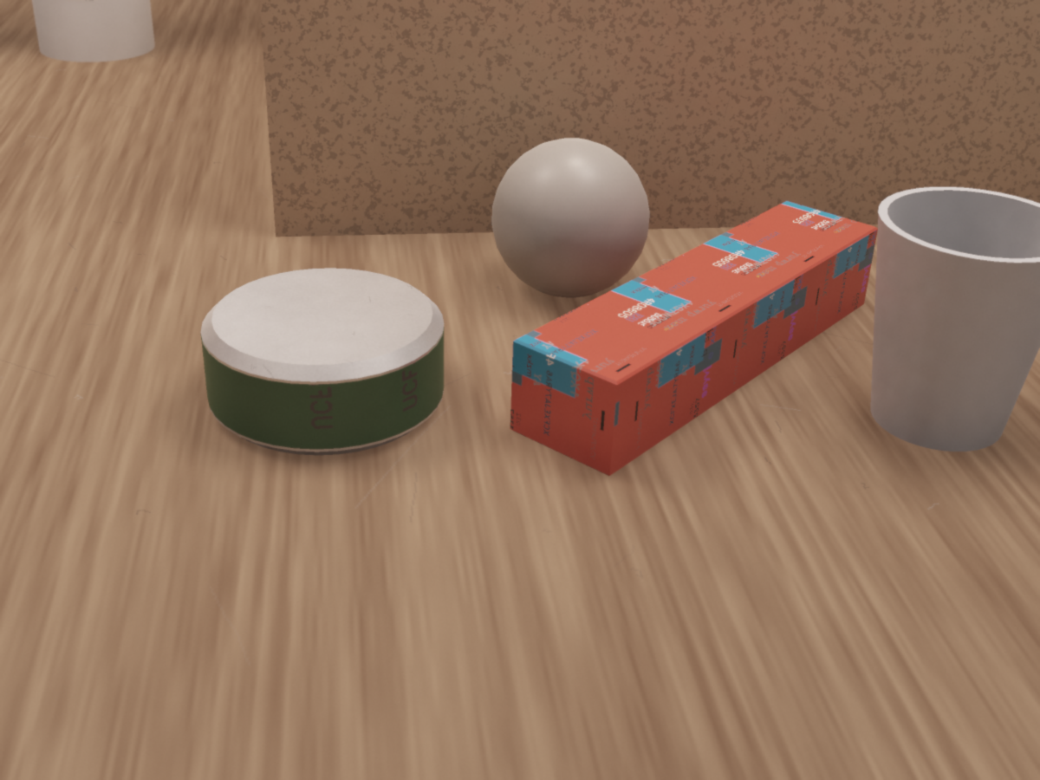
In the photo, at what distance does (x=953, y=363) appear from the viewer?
1.388 ft

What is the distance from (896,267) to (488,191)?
229mm

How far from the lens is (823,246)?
50.8 cm

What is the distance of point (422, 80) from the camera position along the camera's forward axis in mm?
564

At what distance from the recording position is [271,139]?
22.39 inches

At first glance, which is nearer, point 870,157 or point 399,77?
point 399,77

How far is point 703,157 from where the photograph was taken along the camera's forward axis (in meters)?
0.600

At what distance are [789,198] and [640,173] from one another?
77mm

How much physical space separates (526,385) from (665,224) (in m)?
0.210

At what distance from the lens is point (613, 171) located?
510mm

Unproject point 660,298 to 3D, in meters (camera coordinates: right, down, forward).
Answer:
(0.051, -0.033, 0.461)

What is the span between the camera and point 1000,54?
59.4 cm

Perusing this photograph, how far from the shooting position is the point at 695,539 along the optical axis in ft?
1.292

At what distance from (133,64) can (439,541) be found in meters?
0.569

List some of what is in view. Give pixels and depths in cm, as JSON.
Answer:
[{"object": "can", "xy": [323, 360], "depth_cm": 41.4}, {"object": "ball", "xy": [570, 217], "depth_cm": 50.1}]

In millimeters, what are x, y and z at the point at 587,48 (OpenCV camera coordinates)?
(30, -154, 567)

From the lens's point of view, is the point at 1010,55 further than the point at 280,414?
Yes

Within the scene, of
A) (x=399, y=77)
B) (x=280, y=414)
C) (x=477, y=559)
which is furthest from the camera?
(x=399, y=77)
